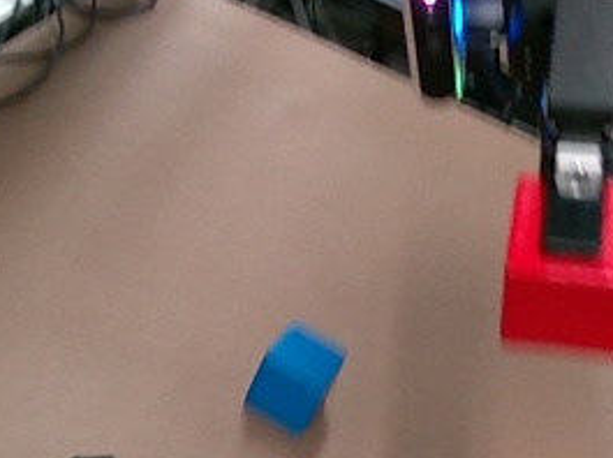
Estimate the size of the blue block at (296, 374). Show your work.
Real span: about 6.9 cm
Edges: (273, 419), (318, 333)
Span in the image = sqrt((318 - 273)^2 + (419 - 333)^2) = 97 px
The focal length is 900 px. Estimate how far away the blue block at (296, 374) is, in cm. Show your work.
Depth = focal length * real span / span in the image = 900 * 6.9 / 97 = 64.0 cm
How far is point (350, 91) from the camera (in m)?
1.262
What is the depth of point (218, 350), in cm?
69.2
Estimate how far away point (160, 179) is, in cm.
86.1
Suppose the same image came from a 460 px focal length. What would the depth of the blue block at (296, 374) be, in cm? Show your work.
Depth = focal length * real span / span in the image = 460 * 6.9 / 97 = 32.7 cm
